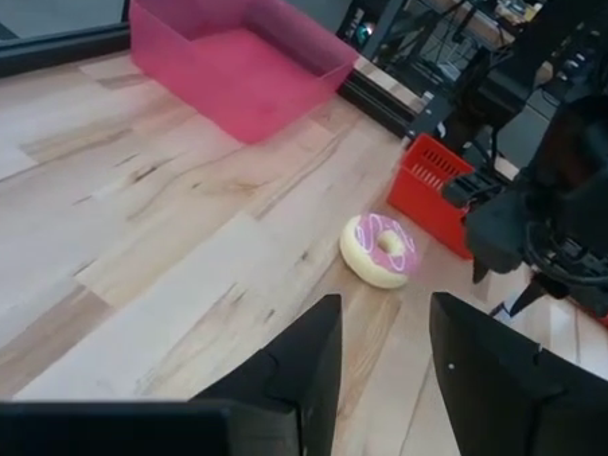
I'm trying to figure out how much farther back point (607, 84) is than point (214, 388). Any idea?
1: 200 mm
2: 98 mm
3: 410 mm
4: 841 mm
1

I'm trying to figure out how much farther back point (108, 58) is than point (105, 221). Any idea?
1: 93 mm
2: 143 mm
3: 219 mm
2

I'm trying to figure out how much farther back point (369, 127) is than point (599, 46). Any idea?
1: 719 mm
2: 94 mm
3: 185 mm
4: 365 mm
4

Quick one: depth of point (478, 398)?
1: 140 mm
2: 74 mm
3: 39 mm
2

